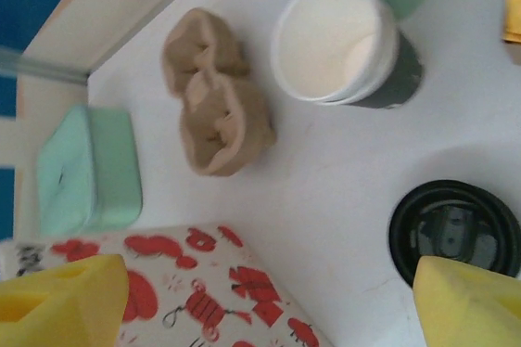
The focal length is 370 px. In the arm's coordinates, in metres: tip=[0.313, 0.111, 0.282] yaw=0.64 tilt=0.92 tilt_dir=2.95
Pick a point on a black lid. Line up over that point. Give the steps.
Black lid: at (450, 219)
Going straight down, the gripper lands at: (479, 227)
Offset right in the image: about -0.019 m
Offset up in the image: about 0.006 m
Image right, in the arm's axes = (cos(yaw), sin(yaw)) = (cos(0.64), sin(0.64)) = (0.802, 0.597)
Image up, in the arm's axes = (-sin(yaw), cos(yaw)) = (-0.597, 0.802)
Move = offset right * image right + offset up * image up = -0.019 * (0.802, 0.597) + 0.006 * (-0.597, 0.802) = (-0.019, -0.007) m
New position = tip + move = (0.313, 0.111) + (-0.019, -0.007) = (0.294, 0.104) m
Length of the move = sqrt((-0.019)^2 + (-0.007)^2) = 0.02025 m
Lined up to begin with (within 0.02 m)? 0.02025 >= 0.02, so no
